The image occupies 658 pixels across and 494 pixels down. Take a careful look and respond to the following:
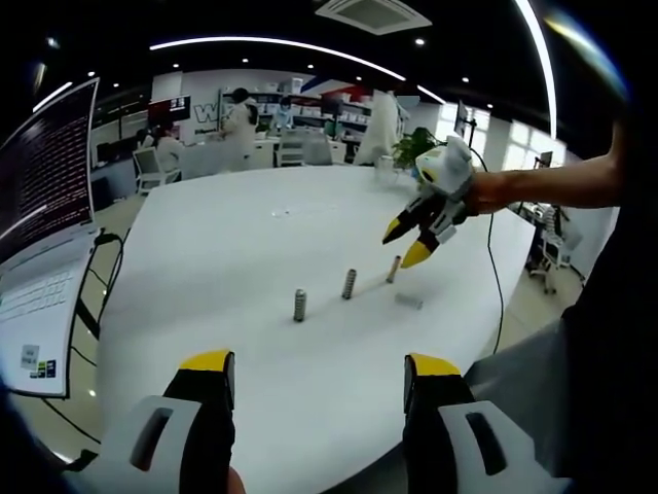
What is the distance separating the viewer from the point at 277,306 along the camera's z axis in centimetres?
33.4

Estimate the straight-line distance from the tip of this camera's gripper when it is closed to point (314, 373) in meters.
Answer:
0.16

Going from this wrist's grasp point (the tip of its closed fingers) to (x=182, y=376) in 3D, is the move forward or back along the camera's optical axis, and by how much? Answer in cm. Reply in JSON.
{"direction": "back", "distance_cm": 4.8}

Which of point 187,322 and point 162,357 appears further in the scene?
point 187,322

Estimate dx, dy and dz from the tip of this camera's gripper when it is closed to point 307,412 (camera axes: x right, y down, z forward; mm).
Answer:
(-21, 119, 87)

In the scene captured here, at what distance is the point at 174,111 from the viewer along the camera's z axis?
1.97 m

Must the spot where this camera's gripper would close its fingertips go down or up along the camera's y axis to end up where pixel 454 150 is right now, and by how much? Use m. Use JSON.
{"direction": "up", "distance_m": 0.197}

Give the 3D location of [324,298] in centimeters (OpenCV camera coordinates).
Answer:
(0.1, 7.0, 35.9)

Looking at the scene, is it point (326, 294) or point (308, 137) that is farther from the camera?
point (308, 137)

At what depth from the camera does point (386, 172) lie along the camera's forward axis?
1058mm

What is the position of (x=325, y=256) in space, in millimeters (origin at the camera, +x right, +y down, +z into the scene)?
(4, 0, 461)

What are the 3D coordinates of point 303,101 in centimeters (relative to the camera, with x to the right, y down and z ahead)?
(-51.5, -406.7, 464.1)

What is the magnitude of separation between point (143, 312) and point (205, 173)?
1069 mm

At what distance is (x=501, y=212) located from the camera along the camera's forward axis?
1.15 meters

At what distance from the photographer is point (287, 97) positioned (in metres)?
4.49

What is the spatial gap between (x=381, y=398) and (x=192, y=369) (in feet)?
0.76

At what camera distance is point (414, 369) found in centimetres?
8.7

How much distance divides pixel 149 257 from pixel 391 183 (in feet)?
3.70

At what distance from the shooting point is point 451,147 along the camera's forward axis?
22.7cm

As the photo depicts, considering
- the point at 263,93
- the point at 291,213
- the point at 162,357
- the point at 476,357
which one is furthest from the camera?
the point at 263,93

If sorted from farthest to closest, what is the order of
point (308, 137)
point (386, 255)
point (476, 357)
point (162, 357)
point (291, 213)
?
point (308, 137) > point (291, 213) > point (386, 255) > point (476, 357) > point (162, 357)

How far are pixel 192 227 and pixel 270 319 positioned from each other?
0.38m

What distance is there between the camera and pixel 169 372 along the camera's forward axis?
20.4 centimetres

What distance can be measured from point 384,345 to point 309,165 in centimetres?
249.6

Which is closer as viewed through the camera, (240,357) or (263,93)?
(240,357)

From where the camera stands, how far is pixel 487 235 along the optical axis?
715 mm

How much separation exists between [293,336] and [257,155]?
299.0 cm
